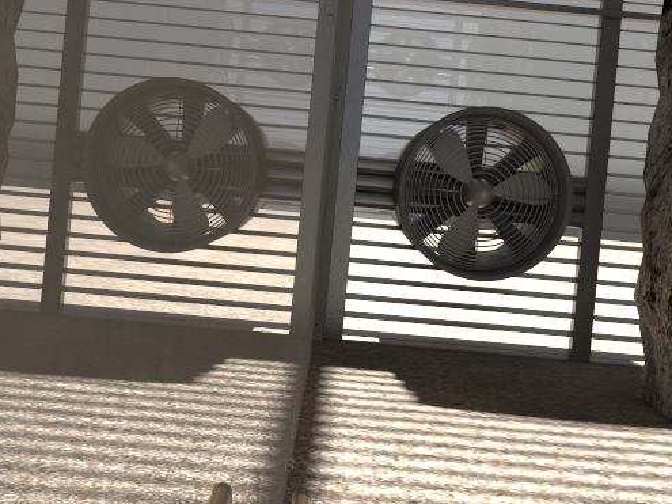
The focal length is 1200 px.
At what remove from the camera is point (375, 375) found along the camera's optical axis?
10.4 metres

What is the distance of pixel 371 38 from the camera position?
12.4 meters

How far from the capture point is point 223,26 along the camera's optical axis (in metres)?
1.32

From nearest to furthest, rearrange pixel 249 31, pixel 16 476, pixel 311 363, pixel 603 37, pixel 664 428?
pixel 16 476
pixel 249 31
pixel 664 428
pixel 311 363
pixel 603 37

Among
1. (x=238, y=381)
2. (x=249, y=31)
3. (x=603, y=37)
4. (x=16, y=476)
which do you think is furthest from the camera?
(x=603, y=37)

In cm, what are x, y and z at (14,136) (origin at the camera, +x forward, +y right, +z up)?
(54, -14, 5)

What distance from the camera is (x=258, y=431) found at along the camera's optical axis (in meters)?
2.87

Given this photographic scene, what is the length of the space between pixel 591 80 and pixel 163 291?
11686mm

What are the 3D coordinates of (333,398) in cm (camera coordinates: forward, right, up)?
(915, -2, -110)

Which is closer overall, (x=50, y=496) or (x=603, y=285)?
(x=50, y=496)

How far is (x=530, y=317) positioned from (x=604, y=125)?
2.12m

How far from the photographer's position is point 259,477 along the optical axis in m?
3.16

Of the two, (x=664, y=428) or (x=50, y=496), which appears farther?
(x=664, y=428)

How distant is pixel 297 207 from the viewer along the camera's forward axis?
4081mm

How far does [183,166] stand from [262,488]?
2.38 meters

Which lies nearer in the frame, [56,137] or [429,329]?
[56,137]

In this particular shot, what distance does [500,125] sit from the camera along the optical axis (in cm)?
1130

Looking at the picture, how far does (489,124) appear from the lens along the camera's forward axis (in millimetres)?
11297

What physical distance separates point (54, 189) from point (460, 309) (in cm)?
1180

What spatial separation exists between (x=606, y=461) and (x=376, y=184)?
514cm

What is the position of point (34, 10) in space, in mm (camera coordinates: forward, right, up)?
(548, -138, 110)

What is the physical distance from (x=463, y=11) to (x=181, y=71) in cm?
1164

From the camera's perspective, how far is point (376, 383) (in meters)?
9.99
